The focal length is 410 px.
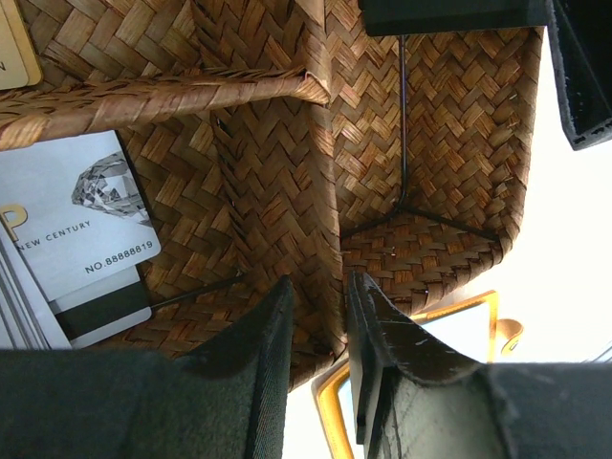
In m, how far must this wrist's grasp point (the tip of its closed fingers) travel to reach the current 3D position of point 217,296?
0.064

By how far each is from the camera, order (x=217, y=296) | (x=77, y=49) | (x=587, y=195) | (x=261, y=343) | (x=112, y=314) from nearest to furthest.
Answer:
1. (x=261, y=343)
2. (x=77, y=49)
3. (x=112, y=314)
4. (x=217, y=296)
5. (x=587, y=195)

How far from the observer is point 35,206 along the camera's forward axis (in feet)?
0.458

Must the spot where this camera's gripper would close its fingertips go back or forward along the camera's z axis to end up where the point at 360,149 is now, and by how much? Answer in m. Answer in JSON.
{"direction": "forward", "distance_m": 0.072}

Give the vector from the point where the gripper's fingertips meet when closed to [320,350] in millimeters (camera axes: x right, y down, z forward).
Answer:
(-2, 24, -2)

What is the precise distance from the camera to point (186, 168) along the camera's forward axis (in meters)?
0.172

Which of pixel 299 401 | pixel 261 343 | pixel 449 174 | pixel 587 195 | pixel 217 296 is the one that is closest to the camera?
pixel 261 343

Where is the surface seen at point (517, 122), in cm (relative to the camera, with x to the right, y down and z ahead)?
(9.1, -4.6, 17.2)

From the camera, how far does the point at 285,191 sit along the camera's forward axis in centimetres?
14.1

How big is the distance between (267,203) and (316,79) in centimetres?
5.7

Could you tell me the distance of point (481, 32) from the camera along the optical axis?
0.172 m

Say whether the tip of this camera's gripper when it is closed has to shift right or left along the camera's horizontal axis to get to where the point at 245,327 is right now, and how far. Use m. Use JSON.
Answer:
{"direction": "left", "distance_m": 0.021}

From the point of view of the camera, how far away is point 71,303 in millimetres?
154

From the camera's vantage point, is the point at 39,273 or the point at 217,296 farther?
the point at 217,296

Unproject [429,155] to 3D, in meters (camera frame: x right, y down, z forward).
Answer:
(0.067, -0.040, 0.221)

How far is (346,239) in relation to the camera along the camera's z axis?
0.732ft

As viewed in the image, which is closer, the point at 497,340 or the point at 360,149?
the point at 360,149

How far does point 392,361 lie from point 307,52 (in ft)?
0.259

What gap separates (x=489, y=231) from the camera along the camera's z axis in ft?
0.656

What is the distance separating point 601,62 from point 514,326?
0.256 metres

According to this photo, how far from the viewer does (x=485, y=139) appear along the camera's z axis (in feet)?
0.617

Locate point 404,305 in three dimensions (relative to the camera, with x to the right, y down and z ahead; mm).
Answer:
(40, 31, 166)

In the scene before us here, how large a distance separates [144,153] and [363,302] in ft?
0.329

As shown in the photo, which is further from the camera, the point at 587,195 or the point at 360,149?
the point at 587,195

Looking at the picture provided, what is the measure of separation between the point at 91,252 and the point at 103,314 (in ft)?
0.091

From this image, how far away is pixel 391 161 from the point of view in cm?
23.6
